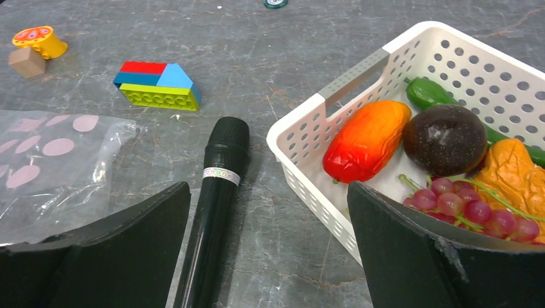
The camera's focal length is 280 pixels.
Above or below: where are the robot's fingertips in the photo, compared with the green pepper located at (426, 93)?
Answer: In the photo, the robot's fingertips are below the green pepper located at (426, 93).
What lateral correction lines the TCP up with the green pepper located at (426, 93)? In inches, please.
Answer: 6.4 in right to line up with the green pepper located at (426, 93).
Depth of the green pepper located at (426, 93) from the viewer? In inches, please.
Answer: It's 11.3 in away.
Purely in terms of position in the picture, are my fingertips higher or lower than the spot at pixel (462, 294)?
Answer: The fingertips are higher in the picture.
